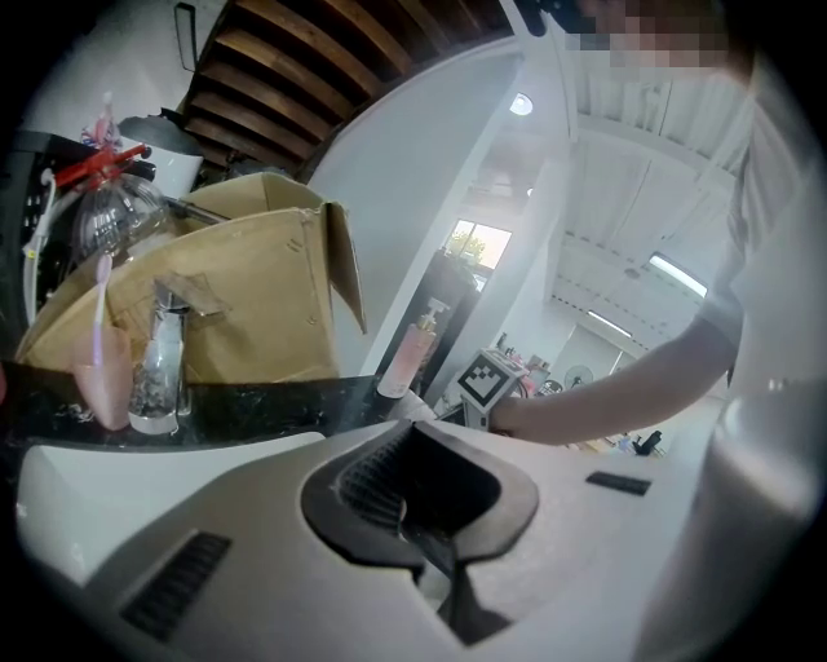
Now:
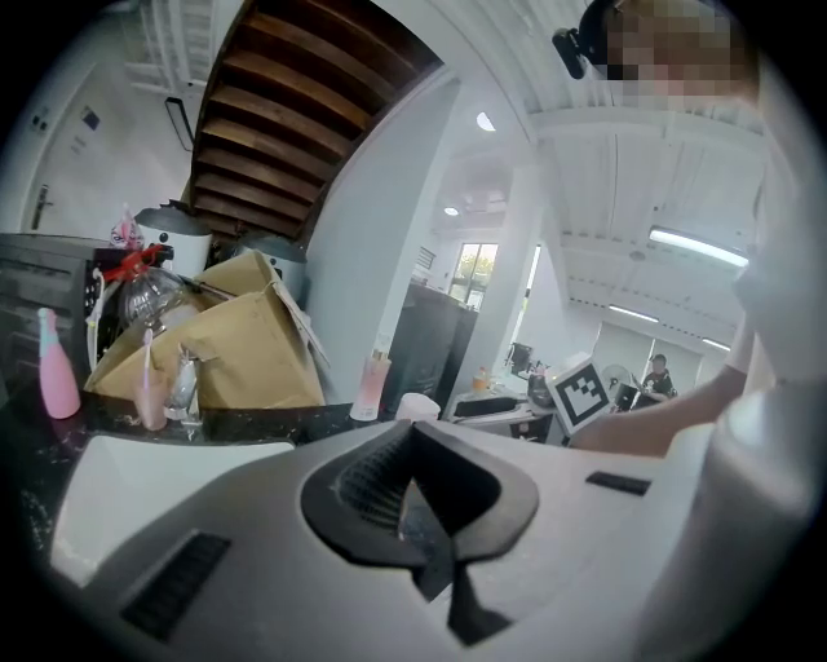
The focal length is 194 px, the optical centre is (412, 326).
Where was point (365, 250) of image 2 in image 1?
[385, 202]
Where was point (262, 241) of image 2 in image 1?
[263, 171]
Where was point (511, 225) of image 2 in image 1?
[529, 214]
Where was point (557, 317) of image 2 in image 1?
[536, 311]
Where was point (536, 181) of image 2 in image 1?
[563, 179]
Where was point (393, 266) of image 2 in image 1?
[424, 227]
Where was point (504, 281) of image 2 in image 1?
[511, 269]
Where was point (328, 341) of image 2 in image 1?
hidden
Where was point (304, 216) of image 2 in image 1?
[308, 155]
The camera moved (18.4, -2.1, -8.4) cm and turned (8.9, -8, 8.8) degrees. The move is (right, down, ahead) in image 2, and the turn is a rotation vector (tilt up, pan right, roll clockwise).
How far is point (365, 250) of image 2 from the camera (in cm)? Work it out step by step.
In image 1: (385, 202)
Lens distortion: too large to triangulate
Depth ~ 105.2 cm
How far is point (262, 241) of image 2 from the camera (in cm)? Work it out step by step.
In image 1: (263, 171)
Lens distortion: too large to triangulate
Depth ~ 103.6 cm
